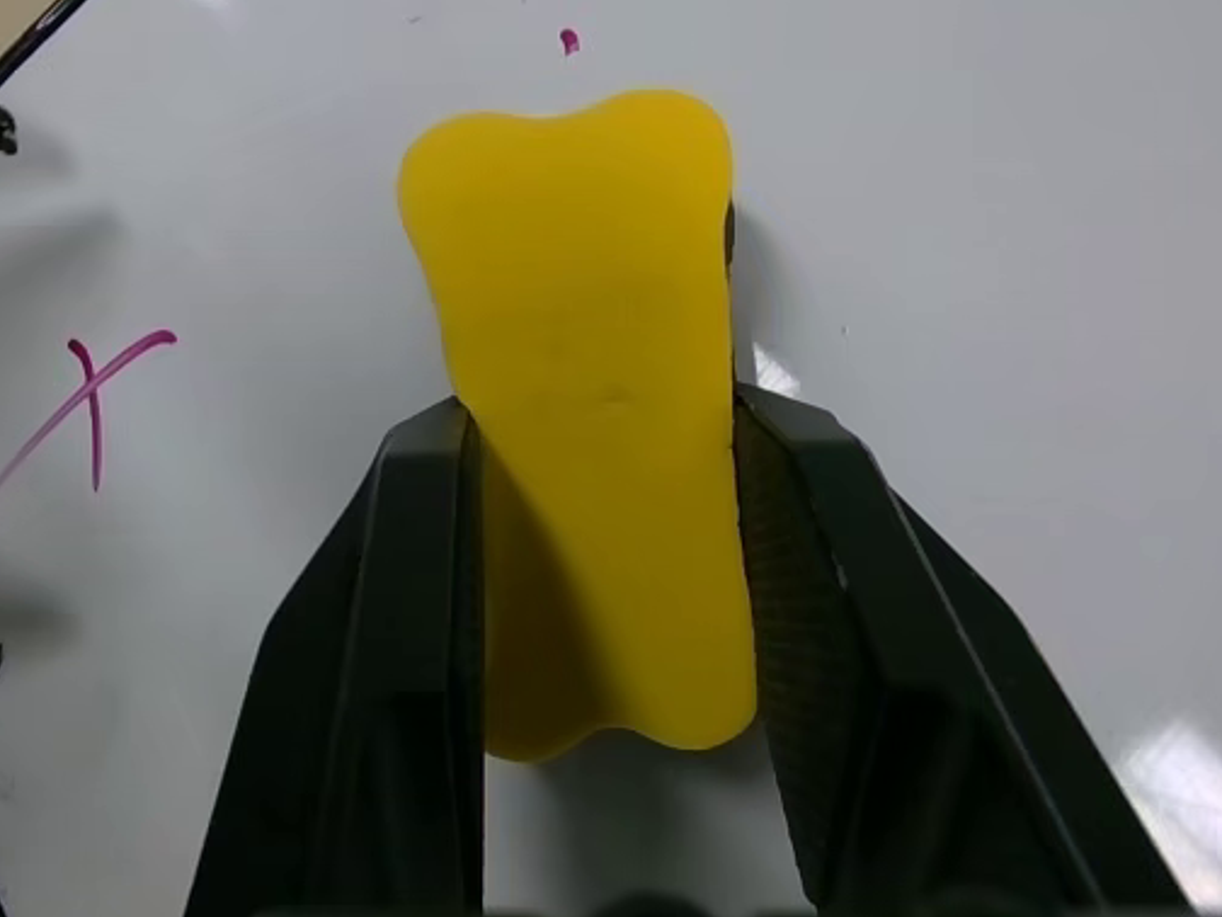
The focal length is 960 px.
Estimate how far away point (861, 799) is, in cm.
6.6
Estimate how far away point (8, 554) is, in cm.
14.2
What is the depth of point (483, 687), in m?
0.090
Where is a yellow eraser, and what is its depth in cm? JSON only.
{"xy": [580, 319], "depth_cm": 9.4}
